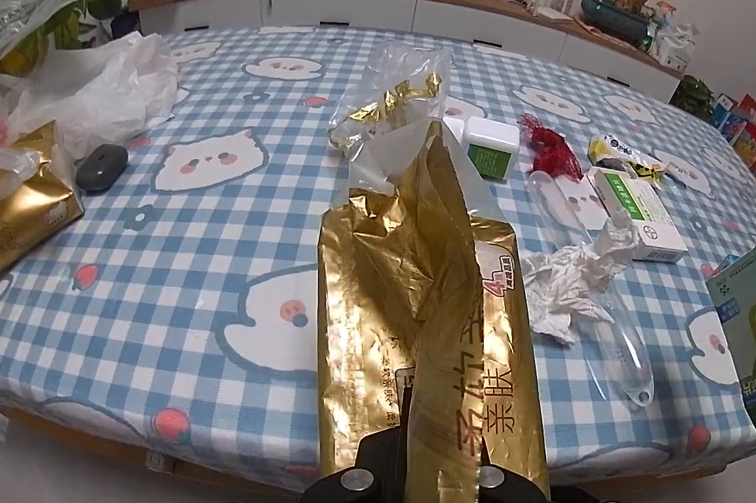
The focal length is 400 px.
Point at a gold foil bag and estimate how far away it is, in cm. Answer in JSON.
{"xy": [398, 293], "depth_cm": 14.1}
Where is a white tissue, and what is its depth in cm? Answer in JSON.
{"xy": [562, 281], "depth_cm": 24.7}
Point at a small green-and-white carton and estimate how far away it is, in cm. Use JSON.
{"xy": [748, 298], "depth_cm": 15.0}
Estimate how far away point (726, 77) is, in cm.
137.8
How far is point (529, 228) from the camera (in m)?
0.31
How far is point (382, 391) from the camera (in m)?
0.14
